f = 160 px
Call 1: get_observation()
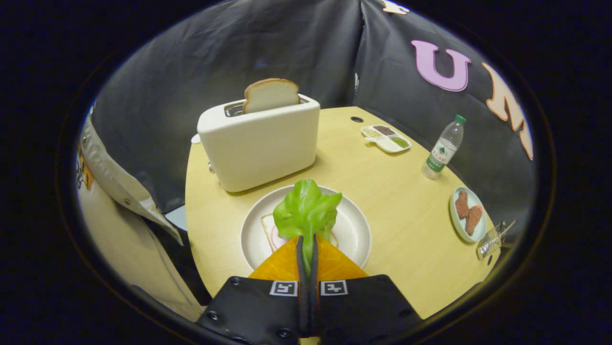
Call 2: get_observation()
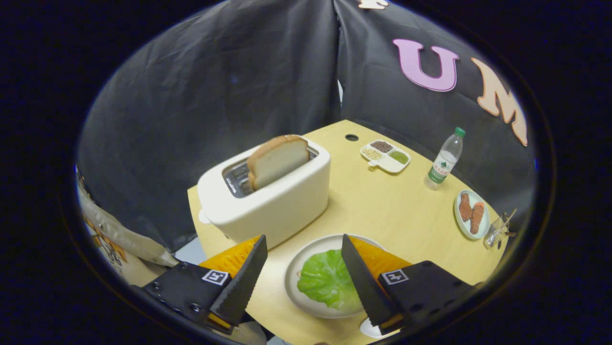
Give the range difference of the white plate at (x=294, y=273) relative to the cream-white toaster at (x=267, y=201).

About 3.4 centimetres further away.

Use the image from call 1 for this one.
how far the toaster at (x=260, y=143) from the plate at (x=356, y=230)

Best guess: 22.5 centimetres.

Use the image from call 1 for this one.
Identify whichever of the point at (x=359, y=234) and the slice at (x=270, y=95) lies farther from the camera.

The point at (x=359, y=234) is further.

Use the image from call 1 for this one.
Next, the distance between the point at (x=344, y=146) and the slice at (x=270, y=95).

Just about 29.2 centimetres.

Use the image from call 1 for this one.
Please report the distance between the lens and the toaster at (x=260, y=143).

Estimated at 23.6 centimetres.

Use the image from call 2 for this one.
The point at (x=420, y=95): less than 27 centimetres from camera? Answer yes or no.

No

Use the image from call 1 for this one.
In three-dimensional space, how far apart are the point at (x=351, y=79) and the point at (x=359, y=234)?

It comes to 82.9 centimetres.

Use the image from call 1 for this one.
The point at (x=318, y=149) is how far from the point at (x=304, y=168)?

approx 9.5 centimetres

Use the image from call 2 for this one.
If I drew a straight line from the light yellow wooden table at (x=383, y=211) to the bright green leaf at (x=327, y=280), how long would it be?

roughly 23.2 centimetres

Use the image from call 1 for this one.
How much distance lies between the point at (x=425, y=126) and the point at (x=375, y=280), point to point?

roughly 72.9 centimetres

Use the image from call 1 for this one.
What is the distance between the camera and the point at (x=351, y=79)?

Around 65.1 centimetres.

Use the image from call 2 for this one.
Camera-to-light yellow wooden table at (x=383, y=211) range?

Its depth is about 35.0 centimetres.

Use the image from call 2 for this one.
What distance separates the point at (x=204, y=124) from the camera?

50.9 centimetres.

